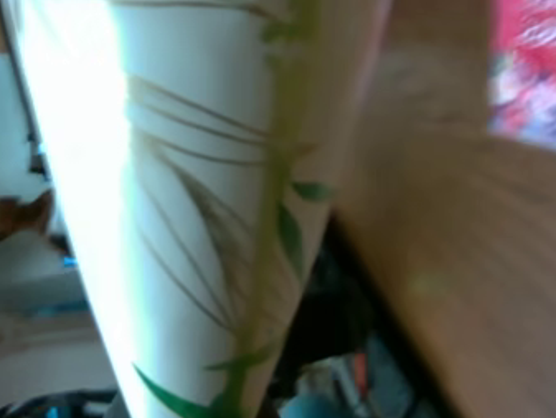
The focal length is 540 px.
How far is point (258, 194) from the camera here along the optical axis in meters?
0.065

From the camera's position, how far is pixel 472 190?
0.372 meters

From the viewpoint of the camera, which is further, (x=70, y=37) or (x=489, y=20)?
(x=489, y=20)

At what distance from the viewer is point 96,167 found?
0.062m

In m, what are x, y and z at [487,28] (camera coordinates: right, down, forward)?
(0.120, -0.105, 0.332)

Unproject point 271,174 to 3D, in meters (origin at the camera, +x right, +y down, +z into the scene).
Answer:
(-0.001, -0.004, 0.065)

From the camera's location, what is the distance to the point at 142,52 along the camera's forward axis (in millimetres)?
58

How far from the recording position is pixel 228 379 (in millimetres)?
70

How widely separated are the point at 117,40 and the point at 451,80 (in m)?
0.343

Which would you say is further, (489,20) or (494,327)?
(494,327)

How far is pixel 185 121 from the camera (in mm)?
60

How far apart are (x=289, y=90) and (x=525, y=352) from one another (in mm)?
344

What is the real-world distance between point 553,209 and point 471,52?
0.106 m

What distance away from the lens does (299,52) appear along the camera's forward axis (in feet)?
0.205

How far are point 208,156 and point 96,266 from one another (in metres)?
0.021

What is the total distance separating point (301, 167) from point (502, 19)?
210mm

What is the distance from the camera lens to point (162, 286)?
65 mm

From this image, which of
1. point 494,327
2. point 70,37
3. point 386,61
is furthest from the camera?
point 386,61

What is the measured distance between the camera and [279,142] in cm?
6.5

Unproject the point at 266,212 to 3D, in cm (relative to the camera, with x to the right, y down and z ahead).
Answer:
(-0.2, 0.0, 6.6)

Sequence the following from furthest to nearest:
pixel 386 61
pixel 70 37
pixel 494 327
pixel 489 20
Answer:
1. pixel 386 61
2. pixel 494 327
3. pixel 489 20
4. pixel 70 37

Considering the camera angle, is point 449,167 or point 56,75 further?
point 449,167

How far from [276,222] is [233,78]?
0.019m
